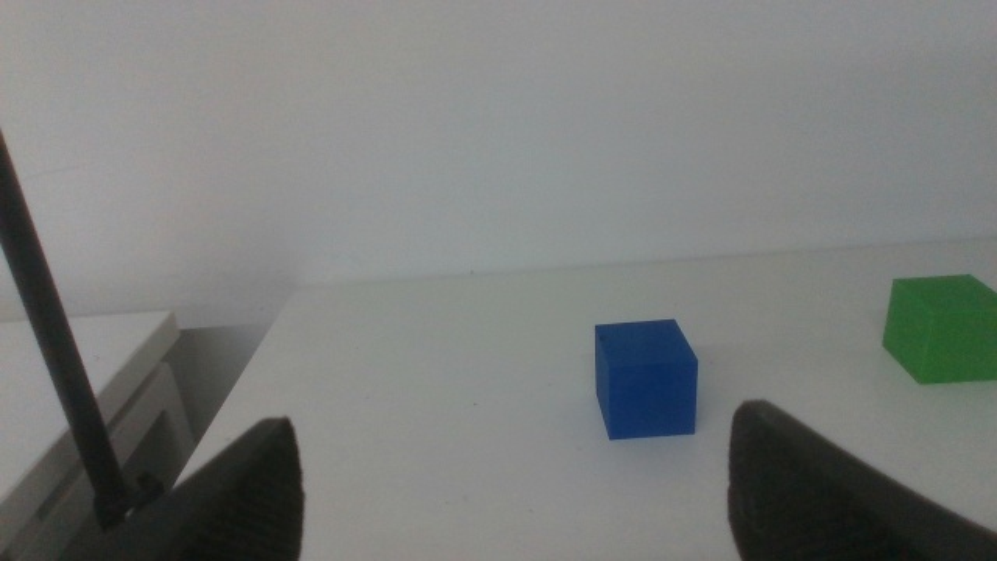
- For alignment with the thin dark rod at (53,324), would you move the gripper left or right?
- Left
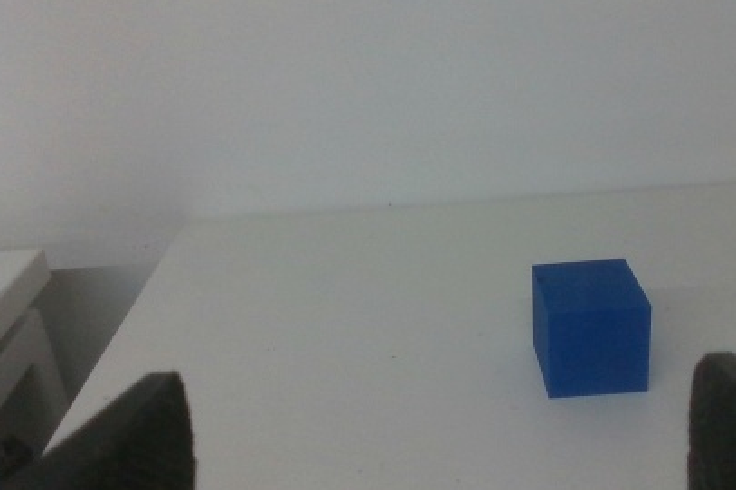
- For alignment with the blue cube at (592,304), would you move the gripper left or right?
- Right
